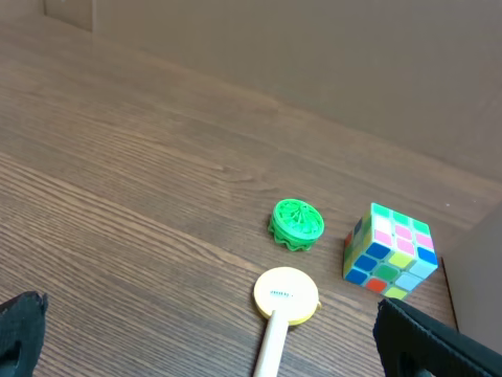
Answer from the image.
**how far left-right is the green round disc at x=296, y=224 relative to the hand**
right by 8.1 cm

**Going 26 cm along the direction the fingers point: short of the colour puzzle cube at x=391, y=262 still?**
no

**Quick check: fingertips to the green round disc at x=296, y=224, along the approach axis, how far?**
21.0 cm

**Is the gripper more to the left than the colour puzzle cube at x=391, y=262 is?**
yes

